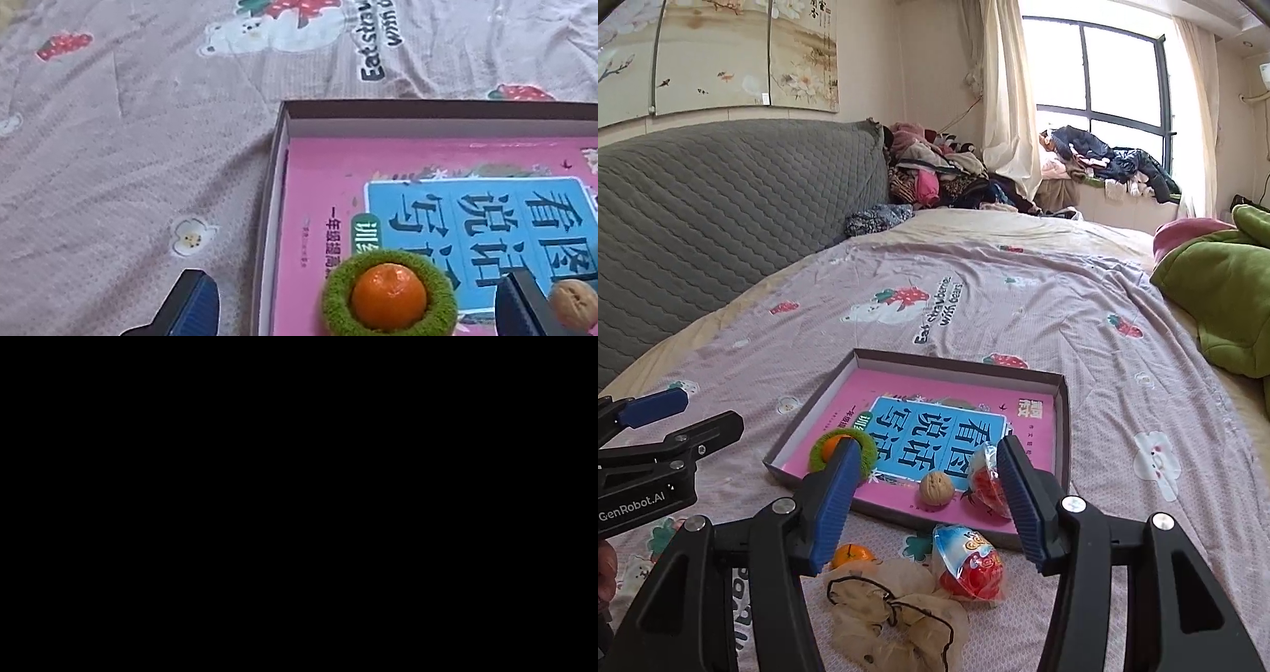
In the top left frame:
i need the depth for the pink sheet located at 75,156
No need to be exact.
376 millimetres
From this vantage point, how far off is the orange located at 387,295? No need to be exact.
268 millimetres
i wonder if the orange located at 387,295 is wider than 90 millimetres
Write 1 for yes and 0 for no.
0
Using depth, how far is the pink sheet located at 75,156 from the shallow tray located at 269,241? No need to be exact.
191 millimetres
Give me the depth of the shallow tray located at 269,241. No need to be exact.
315 millimetres
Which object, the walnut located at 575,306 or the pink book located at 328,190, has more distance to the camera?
the pink book
